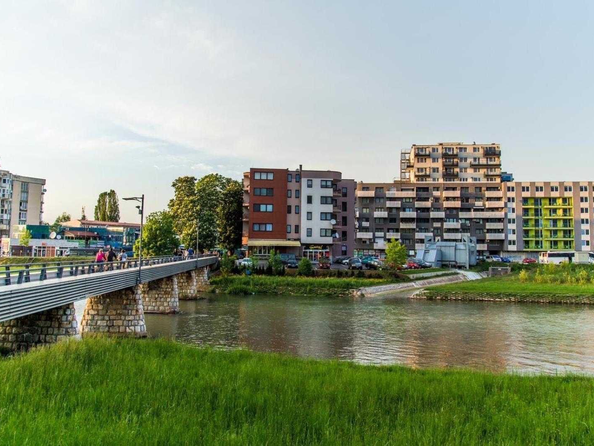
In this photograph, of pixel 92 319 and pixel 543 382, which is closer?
pixel 543 382

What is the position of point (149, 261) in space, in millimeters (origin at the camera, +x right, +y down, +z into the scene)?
(-14042, 3653, 40779)

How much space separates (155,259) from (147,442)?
36.1m

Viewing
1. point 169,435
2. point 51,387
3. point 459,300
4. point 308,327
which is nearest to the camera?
point 169,435

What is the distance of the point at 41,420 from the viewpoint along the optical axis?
866 cm

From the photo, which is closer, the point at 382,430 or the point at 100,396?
the point at 382,430

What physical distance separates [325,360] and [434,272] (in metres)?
52.8

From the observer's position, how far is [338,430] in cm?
895

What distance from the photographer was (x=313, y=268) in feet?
224

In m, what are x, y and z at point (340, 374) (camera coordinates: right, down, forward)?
(1.54, 5.39, 15.02)

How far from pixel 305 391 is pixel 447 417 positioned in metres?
3.98

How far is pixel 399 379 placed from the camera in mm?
14374

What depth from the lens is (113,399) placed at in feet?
34.9

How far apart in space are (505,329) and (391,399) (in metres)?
24.0

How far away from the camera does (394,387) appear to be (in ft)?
42.5

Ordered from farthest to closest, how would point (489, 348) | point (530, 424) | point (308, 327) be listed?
point (308, 327) → point (489, 348) → point (530, 424)

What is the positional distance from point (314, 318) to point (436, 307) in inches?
607

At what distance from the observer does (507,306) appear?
46428 mm

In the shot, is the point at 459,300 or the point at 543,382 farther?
the point at 459,300

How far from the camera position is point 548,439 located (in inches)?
343

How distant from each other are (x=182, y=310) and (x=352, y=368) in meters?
29.2

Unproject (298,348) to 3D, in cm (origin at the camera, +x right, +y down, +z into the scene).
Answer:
(9, 745, 2521)

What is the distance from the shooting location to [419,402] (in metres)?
11.5
